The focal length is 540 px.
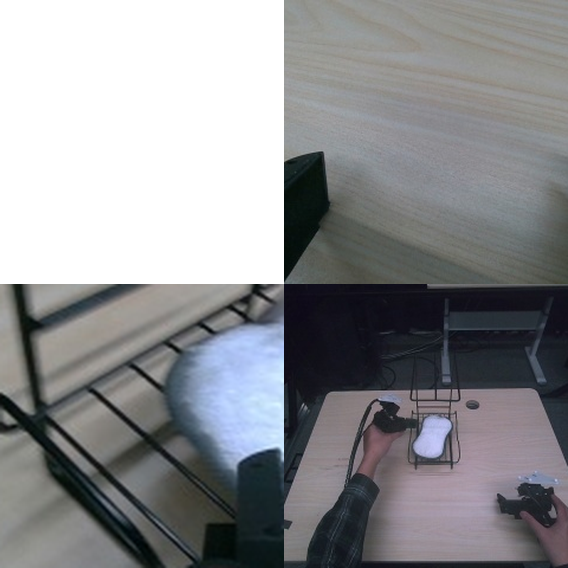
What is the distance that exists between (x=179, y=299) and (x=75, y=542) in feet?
0.442

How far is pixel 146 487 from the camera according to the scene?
0.197 metres

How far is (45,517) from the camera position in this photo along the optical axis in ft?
0.617

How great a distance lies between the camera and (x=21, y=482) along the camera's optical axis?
0.645ft

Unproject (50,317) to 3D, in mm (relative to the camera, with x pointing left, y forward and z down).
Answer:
(23, 154, -29)

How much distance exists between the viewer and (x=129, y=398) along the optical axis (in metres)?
0.224

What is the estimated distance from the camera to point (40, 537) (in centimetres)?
18.4

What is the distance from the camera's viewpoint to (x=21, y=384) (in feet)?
0.737

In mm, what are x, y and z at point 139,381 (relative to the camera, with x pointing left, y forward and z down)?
(0, 230, -18)

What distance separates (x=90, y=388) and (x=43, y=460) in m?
0.037

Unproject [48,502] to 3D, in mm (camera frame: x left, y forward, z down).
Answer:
(31, 192, 26)

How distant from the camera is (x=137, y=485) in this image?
0.198 m

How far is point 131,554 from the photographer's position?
18.0 centimetres

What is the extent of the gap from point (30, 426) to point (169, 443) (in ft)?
0.256

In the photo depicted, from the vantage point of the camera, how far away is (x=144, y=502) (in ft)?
0.635
